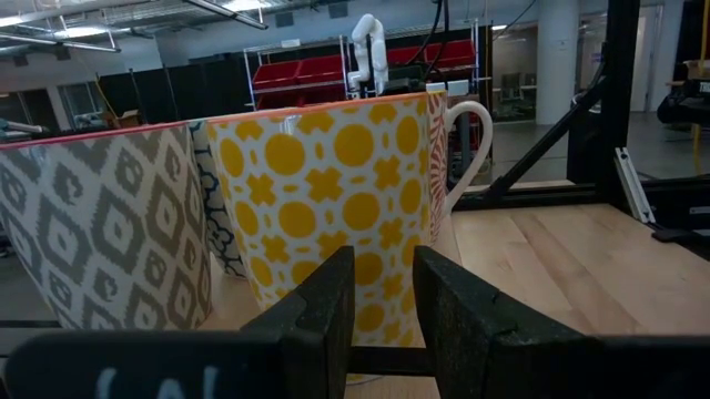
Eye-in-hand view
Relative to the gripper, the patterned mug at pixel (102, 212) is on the left.
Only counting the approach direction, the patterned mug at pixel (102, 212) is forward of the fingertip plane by 3.5 cm.
